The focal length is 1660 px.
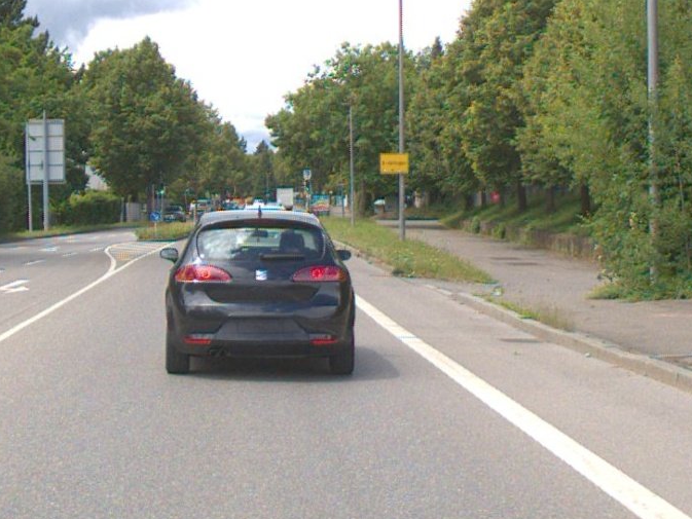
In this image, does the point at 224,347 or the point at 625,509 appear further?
the point at 224,347

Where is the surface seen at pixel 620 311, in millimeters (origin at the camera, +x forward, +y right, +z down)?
(22700, 3671, 664)

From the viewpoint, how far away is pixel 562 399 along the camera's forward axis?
13481 millimetres

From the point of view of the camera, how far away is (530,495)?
8986mm

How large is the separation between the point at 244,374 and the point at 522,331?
6.85 m

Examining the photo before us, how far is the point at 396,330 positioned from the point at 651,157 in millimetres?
5700

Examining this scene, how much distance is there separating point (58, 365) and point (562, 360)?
5.12m

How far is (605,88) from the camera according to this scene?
26.4 metres

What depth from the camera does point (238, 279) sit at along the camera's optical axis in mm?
14134

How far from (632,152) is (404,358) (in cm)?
1030

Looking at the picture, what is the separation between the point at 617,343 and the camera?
1765cm

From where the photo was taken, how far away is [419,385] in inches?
567

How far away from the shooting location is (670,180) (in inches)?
987

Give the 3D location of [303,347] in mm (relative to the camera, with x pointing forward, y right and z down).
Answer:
(14034, -359, 712)

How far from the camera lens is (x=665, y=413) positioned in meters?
12.5

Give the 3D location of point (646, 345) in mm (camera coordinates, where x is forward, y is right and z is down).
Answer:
(17344, 3061, 838)

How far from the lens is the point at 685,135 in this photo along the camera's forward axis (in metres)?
27.3

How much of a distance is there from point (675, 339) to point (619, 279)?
32.3 ft

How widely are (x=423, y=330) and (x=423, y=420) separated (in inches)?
369
